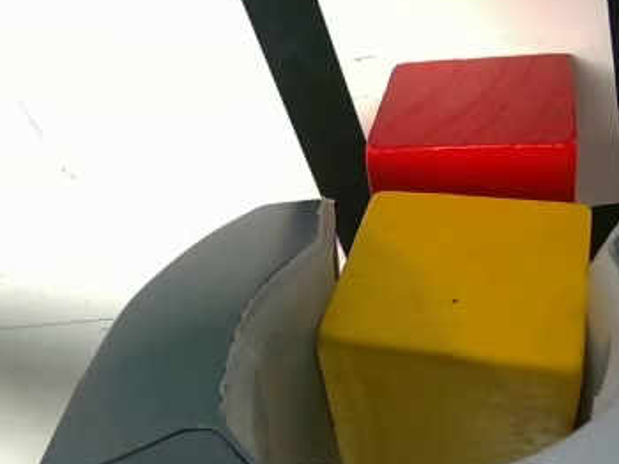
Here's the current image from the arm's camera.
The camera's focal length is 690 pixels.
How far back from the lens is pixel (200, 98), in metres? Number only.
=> 0.187
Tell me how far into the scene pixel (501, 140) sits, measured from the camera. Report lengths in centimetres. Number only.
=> 13.1
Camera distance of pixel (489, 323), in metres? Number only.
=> 0.101
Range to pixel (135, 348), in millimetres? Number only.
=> 87
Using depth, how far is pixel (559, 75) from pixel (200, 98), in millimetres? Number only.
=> 92
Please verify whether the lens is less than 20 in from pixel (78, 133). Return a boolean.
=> true
